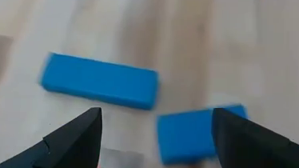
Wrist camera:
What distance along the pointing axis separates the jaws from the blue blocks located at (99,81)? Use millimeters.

about 92 millimeters

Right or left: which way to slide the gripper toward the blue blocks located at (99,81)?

left

